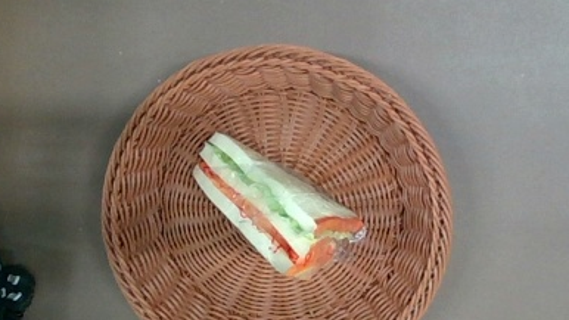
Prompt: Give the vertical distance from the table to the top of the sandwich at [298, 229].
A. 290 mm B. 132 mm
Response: B.

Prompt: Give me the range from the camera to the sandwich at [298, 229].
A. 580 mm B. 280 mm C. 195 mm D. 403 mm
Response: D.

